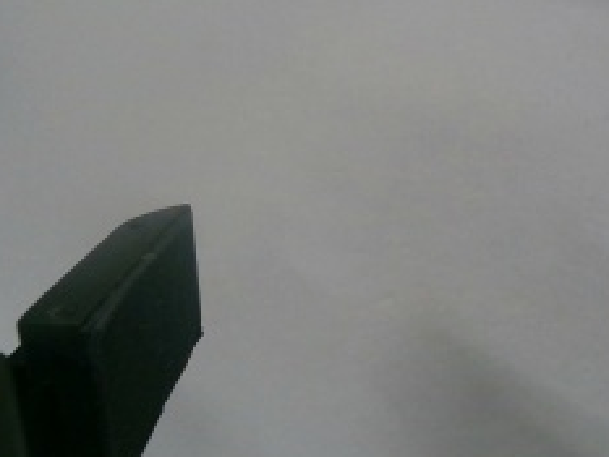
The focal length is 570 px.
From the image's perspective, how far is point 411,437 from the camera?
0.431 ft

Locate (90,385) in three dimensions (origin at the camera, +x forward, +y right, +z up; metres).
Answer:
(0.067, -0.024, -0.018)

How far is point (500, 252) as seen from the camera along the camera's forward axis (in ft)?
0.499

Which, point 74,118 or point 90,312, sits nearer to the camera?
point 90,312

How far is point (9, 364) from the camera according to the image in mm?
69

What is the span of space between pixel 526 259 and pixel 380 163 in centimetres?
5.2

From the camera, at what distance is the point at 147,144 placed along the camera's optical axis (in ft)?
0.621

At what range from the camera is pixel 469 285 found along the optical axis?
5.84 inches

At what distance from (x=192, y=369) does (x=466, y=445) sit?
6.9 centimetres

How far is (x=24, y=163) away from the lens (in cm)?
19.2

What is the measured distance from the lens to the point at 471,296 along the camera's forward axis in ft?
0.482

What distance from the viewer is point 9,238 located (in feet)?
0.582

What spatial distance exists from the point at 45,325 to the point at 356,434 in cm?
8.7

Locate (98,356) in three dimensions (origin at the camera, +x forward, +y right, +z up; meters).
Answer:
(0.067, -0.023, -0.014)

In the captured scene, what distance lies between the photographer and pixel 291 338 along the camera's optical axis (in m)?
0.148

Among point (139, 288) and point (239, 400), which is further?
point (239, 400)

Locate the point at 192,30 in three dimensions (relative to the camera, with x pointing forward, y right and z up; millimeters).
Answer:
(217, -42, 75)

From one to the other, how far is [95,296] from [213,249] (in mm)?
93

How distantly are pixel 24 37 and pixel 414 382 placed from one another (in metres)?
0.196

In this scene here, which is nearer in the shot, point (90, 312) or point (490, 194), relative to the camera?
point (90, 312)

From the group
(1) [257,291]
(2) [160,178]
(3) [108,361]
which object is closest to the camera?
(3) [108,361]

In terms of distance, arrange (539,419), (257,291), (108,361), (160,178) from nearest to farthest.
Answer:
(108,361), (539,419), (257,291), (160,178)

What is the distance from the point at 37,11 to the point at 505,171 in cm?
19.3
